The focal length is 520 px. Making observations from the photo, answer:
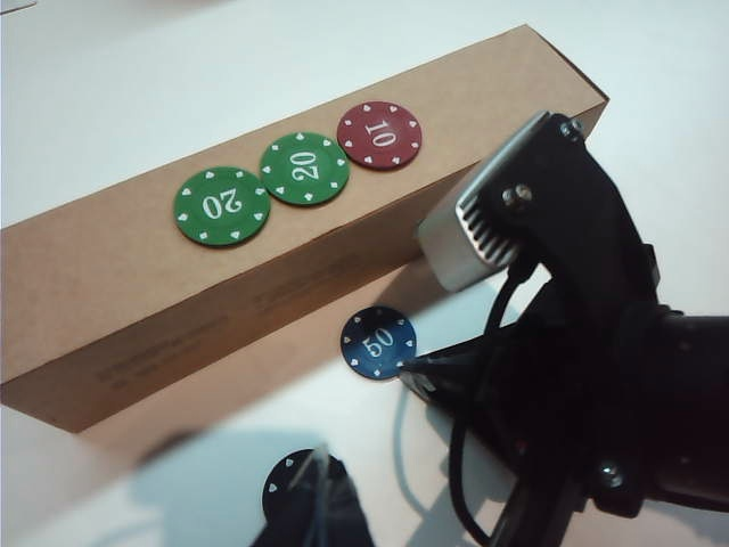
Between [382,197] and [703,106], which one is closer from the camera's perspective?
[382,197]

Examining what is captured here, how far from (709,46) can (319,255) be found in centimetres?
34.9

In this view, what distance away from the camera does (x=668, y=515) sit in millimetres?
235

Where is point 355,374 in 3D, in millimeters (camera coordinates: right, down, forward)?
(-9, 49, 256)

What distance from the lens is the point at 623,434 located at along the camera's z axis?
0.15 metres

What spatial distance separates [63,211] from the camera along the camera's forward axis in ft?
0.69

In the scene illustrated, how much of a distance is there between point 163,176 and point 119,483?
136 mm

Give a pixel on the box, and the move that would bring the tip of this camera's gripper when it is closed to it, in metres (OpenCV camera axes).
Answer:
[136, 250], offset (-0.085, -0.048, 0.110)

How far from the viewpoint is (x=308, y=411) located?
0.25m

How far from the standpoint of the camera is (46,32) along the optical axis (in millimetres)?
347

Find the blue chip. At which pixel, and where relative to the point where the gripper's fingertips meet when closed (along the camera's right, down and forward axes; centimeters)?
[378, 343], offset (1.2, -0.3, 16.8)

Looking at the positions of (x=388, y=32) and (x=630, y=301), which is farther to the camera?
(x=388, y=32)

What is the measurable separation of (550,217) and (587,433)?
69mm

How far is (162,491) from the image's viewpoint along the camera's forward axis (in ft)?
0.75

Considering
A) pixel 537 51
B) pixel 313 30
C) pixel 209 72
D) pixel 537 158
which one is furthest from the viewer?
pixel 313 30

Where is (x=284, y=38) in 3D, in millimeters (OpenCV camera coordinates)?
(-62, -163, 358)

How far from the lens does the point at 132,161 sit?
0.999 feet

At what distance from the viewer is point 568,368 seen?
0.576 feet

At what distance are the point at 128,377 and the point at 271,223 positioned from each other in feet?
0.29
